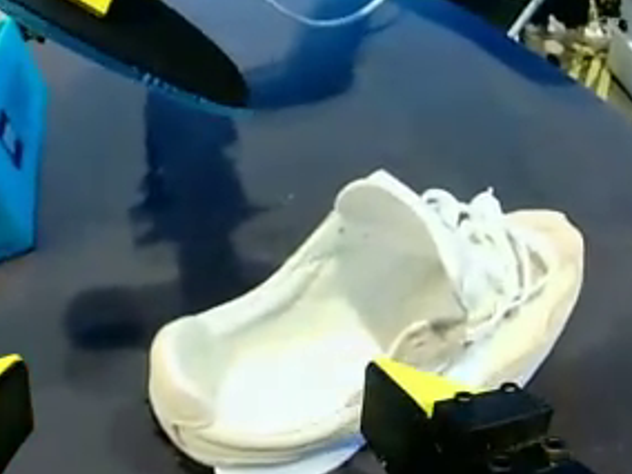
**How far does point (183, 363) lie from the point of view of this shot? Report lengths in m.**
It's about 0.189 m away.

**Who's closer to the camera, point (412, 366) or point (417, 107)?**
Point (412, 366) is in front.

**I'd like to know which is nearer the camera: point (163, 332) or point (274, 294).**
Point (163, 332) sits closer.

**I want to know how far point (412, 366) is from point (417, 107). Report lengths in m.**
roughly 0.352 m

